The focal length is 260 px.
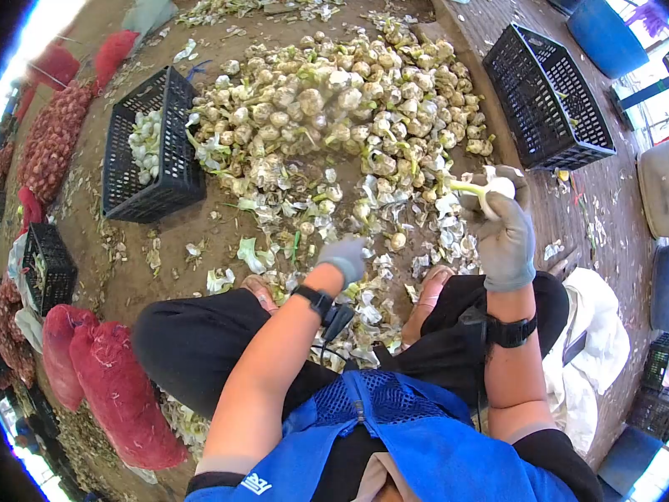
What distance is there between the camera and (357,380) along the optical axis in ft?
1.12

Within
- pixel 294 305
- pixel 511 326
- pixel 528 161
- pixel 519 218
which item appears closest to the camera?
pixel 519 218

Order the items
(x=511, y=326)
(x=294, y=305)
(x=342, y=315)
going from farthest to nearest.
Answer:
(x=342, y=315)
(x=294, y=305)
(x=511, y=326)

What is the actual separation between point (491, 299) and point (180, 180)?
740mm

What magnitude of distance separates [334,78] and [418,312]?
0.62 meters

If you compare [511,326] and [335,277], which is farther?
[335,277]

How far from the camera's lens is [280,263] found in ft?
2.37

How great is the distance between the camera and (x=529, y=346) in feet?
0.76

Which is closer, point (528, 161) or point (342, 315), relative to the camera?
point (342, 315)

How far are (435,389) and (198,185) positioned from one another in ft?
2.68

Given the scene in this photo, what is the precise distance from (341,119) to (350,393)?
608 millimetres

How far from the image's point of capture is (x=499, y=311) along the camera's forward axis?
0.25 m

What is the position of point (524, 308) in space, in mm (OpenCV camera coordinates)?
(215, 66, 228)

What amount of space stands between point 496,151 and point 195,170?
38.04 inches

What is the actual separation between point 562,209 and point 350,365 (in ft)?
2.68

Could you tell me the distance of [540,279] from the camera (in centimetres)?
30.2

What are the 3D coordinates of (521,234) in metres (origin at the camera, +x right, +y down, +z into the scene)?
(0.184, -0.016, 0.205)

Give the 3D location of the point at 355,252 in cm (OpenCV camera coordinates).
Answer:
(3.9, 0.2, 47.4)

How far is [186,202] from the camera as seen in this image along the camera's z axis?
71.9cm

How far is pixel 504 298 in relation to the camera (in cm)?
24.5

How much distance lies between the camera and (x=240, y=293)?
605mm

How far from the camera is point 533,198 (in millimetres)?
595
